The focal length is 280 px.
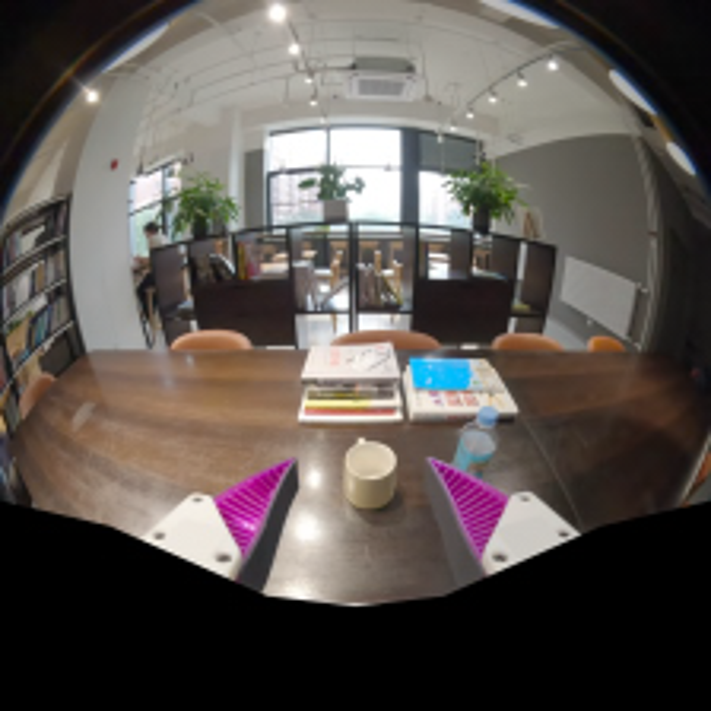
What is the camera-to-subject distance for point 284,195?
522.3 cm

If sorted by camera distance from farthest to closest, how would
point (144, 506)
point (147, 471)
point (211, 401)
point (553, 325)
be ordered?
point (553, 325)
point (211, 401)
point (147, 471)
point (144, 506)

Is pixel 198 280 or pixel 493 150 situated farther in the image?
pixel 493 150

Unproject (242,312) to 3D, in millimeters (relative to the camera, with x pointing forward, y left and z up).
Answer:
(1735, 758, 281)

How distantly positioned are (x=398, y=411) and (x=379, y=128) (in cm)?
641.3

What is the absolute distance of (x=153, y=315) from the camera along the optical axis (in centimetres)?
269.5

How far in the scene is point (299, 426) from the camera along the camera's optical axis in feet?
2.02

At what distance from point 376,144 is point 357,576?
6.60m

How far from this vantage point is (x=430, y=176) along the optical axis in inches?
199.80

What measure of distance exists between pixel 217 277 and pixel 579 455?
6.846 feet

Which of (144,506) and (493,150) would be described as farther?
(493,150)

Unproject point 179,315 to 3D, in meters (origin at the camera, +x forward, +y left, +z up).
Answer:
(1.766, 1.331, 0.292)

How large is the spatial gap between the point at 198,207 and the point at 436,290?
169.3 cm

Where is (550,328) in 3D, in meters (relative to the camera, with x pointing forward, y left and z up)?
(3.727, -3.196, 0.430)

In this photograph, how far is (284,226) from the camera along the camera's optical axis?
58.72 inches

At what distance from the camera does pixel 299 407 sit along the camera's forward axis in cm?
68.0

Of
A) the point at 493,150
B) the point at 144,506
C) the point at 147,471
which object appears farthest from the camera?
the point at 493,150

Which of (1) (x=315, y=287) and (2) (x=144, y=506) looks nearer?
(2) (x=144, y=506)

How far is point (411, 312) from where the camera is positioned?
1.75 m

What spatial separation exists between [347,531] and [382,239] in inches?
220.46

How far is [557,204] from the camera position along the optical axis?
3.04 metres

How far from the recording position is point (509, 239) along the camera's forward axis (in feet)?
5.24

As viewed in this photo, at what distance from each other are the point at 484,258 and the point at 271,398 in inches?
224.91
